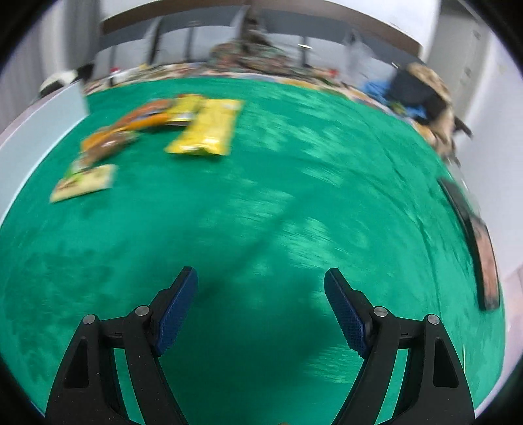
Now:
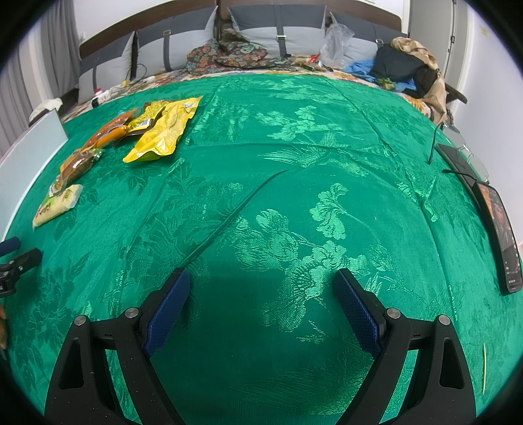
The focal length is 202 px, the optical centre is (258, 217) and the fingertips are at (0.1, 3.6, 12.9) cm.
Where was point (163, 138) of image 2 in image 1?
[211, 136]
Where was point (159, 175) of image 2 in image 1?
[205, 171]
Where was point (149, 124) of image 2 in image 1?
[189, 117]
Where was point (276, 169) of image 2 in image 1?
[313, 185]
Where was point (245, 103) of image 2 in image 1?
[281, 114]
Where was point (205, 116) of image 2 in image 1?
[245, 121]
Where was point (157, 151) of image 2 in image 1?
[209, 149]
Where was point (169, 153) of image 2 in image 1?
[220, 154]
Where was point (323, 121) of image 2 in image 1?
[347, 144]
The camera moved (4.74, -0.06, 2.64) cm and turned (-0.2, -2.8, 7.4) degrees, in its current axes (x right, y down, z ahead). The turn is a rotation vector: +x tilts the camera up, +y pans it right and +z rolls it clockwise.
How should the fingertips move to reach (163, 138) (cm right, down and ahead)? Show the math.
In image 1: (211, 136)
Lens distortion: too large to triangulate
Estimated depth: about 18.3 cm
Right of the camera: about -10.0 cm
Down from the camera: about -8.2 cm
Offset = (right, down, depth) - fingertips = (-10.0, -8.2, 18.3) - (0.1, 3.6, 12.9) = (-10.1, -11.8, 5.4) cm
Would the fingertips close on that exact spot? no
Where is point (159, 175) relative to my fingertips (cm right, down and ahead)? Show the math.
In image 1: (205, 171)
Lens distortion: too large to triangulate
Estimated depth: about 17.7 cm
Right of the camera: about -9.7 cm
Down from the camera: about -4.1 cm
Offset = (right, down, depth) - fingertips = (-9.7, -4.1, 17.7) - (0.1, 3.6, 12.9) = (-9.8, -7.7, 4.8) cm
Would the fingertips close on that exact spot? no
